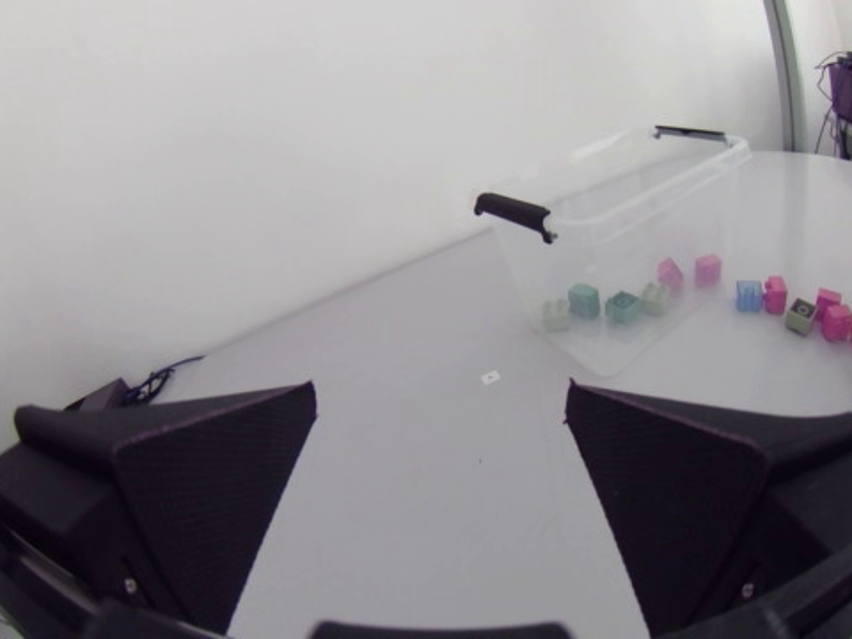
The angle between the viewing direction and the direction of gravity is 59°.
